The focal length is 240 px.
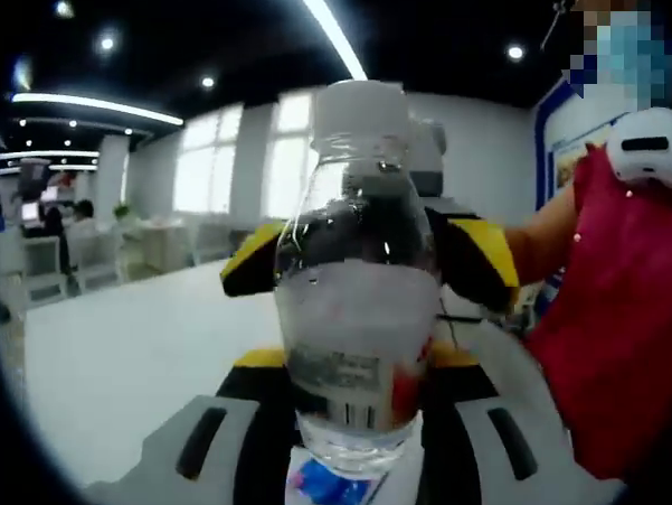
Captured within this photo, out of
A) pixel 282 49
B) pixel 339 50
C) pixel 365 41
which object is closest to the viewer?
pixel 339 50

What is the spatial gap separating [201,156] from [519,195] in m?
4.650

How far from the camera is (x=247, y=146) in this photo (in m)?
3.056

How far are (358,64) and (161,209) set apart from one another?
4.479 meters

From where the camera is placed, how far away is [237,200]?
3192mm

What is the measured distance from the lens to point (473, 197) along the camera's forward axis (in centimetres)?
212.4

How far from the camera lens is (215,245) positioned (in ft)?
8.244

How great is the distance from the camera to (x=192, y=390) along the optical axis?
355mm

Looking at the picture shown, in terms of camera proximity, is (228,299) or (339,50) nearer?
(228,299)

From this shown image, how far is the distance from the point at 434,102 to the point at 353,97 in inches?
110.78

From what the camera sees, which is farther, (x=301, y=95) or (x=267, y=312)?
(x=301, y=95)

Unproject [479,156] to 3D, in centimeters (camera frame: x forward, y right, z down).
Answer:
(203.8, 150.7, -102.2)

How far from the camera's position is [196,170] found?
3.459 meters

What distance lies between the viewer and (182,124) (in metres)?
3.536

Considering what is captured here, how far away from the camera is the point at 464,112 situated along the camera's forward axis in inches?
79.36

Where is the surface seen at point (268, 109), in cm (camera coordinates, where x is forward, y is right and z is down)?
(288.4, -100.8, -204.4)

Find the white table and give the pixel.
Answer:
[121,352]

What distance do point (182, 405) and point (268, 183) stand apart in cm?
301.3
